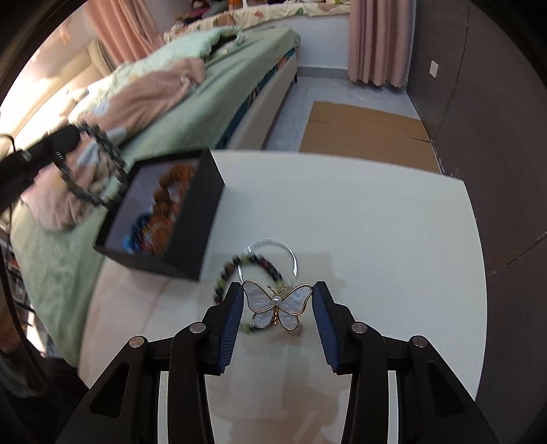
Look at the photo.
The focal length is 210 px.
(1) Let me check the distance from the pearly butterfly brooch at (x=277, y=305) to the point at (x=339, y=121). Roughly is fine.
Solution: approx. 109 cm
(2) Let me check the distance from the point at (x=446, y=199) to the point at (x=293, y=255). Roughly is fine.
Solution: approx. 19 cm
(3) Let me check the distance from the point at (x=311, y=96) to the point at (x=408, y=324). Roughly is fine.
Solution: approx. 136 cm
